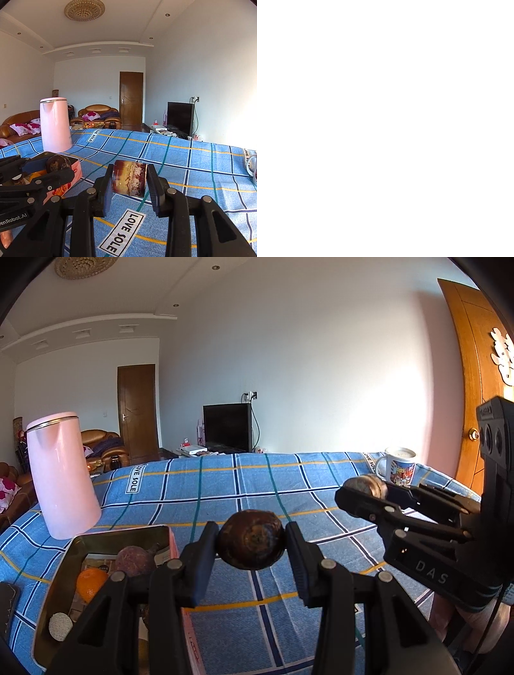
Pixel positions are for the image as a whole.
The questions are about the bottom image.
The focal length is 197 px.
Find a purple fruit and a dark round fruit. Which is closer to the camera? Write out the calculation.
Purple fruit: at (135, 561), depth ≈ 15.7 cm
Dark round fruit: at (250, 539), depth ≈ 10.4 cm
Compare the depths: 10.4 < 15.7
Closer: dark round fruit
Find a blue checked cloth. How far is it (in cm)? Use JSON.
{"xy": [290, 489], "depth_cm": 41.0}
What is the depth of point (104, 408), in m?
2.97
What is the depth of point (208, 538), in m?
0.10
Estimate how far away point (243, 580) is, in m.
0.20
